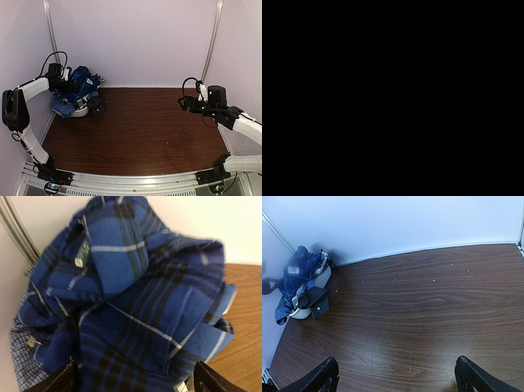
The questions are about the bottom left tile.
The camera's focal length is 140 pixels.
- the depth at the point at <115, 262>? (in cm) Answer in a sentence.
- The range from the camera to the point at <115, 262> is 11.0 cm.
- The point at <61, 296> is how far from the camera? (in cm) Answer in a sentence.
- The camera sees the point at <61, 296> at a depth of 12.1 cm.
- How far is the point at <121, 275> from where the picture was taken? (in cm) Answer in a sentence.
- Seen from the camera, the point at <121, 275> lies at a depth of 11.2 cm.
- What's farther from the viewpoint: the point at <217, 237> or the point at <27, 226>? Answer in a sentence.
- Of the point at <217, 237> and the point at <27, 226>, the one sitting further away is the point at <217, 237>.
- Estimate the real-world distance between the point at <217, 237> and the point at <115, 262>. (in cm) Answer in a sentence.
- The 3D distance between the point at <217, 237> and the point at <115, 262> comes to 39.0 cm.
